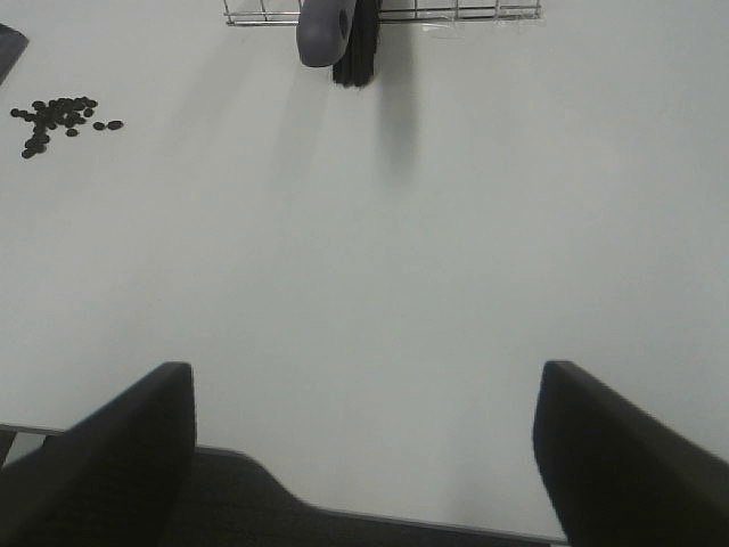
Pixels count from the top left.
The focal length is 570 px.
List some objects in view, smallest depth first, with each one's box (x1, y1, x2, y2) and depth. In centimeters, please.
gray handle tool: [296, 0, 357, 67]; 33.5 cm
black brush: [333, 0, 382, 88]; 49.6 cm

